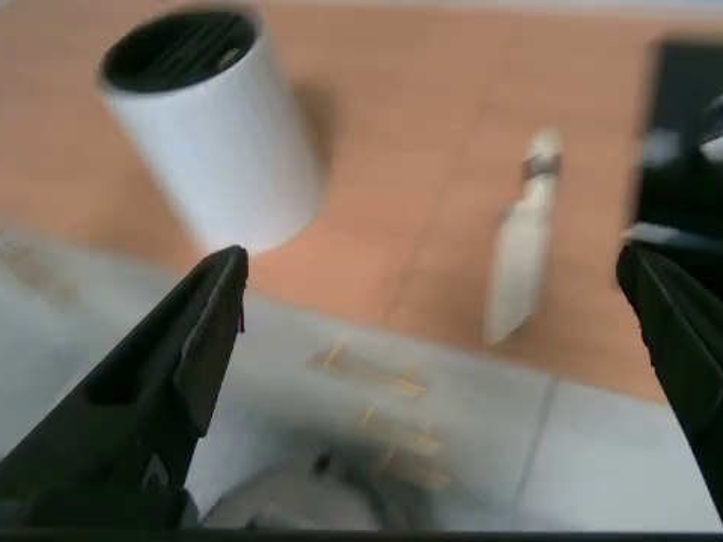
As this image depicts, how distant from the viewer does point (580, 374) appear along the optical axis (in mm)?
425

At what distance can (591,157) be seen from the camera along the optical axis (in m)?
0.552

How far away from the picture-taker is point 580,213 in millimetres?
512

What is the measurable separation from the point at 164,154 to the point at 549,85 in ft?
1.599

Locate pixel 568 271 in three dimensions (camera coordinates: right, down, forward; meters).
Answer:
(0.208, 0.001, 0.478)

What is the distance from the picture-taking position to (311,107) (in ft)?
2.318

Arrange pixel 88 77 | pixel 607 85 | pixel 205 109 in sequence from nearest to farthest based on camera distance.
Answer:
pixel 205 109
pixel 607 85
pixel 88 77

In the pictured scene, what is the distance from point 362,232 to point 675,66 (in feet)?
1.525

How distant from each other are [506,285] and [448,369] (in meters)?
0.101

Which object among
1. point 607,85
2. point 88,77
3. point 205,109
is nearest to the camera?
point 205,109

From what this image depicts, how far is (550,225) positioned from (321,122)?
0.345 m

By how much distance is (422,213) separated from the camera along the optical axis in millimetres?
559

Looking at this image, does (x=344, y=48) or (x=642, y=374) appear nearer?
(x=642, y=374)

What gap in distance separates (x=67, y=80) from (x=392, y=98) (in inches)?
24.03

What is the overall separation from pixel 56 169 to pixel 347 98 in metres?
0.441

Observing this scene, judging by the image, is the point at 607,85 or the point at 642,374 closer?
the point at 642,374

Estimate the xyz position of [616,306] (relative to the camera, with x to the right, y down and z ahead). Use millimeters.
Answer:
(242, 33, 447)

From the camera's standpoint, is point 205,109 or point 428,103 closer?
point 205,109

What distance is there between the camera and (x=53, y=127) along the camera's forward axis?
82.7cm

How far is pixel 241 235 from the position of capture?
51.4cm

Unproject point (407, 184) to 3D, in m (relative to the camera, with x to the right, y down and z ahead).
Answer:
(0.056, -0.104, 0.588)

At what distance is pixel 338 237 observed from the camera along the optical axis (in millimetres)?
564

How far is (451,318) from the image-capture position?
479 mm
